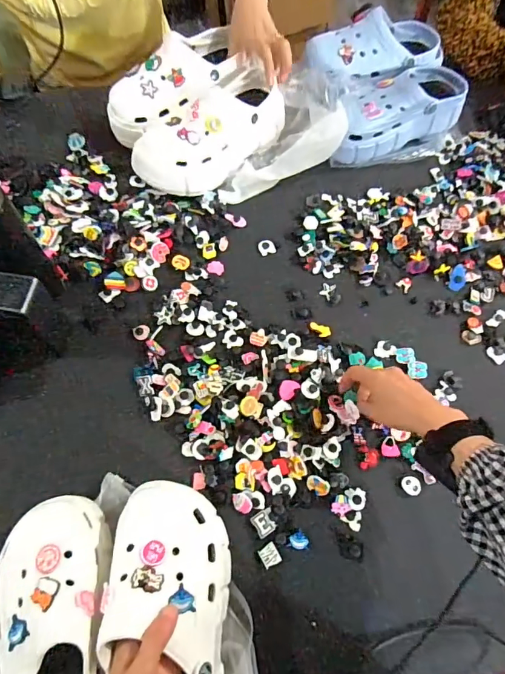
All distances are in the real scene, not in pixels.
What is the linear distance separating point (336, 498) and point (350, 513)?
0.078 feet

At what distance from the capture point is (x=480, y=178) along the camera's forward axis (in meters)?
0.720

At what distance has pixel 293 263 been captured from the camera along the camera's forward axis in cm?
65.2

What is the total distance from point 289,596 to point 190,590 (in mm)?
126

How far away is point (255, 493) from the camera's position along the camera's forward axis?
50.9 centimetres

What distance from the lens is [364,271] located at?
0.647m

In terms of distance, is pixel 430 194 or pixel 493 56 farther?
pixel 493 56

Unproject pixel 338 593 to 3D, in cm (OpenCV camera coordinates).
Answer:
(9.6, 28.7, 46.5)

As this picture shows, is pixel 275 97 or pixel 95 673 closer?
pixel 95 673

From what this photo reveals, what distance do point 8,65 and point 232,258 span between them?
2.210 ft

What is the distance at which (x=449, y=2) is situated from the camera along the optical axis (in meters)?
0.849

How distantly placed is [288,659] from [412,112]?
2.529 ft

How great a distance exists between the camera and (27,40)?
35.56 inches

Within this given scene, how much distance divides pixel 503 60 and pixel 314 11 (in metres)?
1.394

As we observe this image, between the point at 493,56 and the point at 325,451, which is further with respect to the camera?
the point at 493,56

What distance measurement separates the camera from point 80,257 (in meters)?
0.619

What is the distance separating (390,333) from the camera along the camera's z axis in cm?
61.2

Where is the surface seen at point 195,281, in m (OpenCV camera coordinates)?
(-0.083, -0.080, 0.630)

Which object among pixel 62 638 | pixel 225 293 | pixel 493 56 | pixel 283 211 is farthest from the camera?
pixel 493 56

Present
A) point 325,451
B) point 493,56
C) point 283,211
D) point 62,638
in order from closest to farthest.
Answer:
point 62,638
point 325,451
point 283,211
point 493,56

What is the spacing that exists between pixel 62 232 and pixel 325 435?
0.472m

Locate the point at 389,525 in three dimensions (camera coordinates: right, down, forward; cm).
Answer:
(16.5, 22.8, 50.4)

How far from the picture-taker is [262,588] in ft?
1.528
